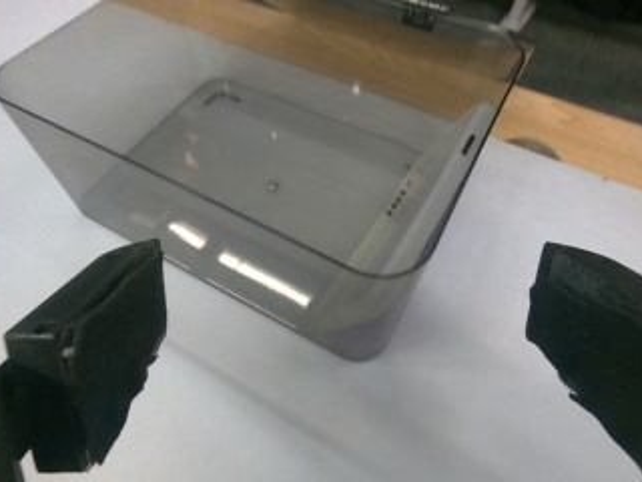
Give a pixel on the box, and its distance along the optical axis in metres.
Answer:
(279,189), 0.297 metres

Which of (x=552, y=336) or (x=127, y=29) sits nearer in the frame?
(x=552, y=336)

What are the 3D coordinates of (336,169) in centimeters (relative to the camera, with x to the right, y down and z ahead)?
(1.0, -5.0, 30.9)

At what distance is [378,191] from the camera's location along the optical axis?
11.75 inches

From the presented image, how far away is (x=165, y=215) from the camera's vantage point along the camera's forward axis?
0.206m

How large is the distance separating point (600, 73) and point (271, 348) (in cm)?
157.3

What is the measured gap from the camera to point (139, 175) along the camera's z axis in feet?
0.598

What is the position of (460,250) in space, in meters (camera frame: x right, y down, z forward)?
(0.087, 0.006, 0.276)

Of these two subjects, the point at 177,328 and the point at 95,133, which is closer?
the point at 177,328

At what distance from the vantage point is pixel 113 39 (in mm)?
262

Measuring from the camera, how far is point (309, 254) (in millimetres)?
158

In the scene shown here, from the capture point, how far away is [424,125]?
33.4 cm

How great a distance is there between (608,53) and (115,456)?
1.761 metres

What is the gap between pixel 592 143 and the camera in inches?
14.12

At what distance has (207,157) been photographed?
313mm

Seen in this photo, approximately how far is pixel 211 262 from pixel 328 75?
19.0 cm

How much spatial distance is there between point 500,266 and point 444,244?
0.035 m

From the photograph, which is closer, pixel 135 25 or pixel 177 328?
pixel 177 328
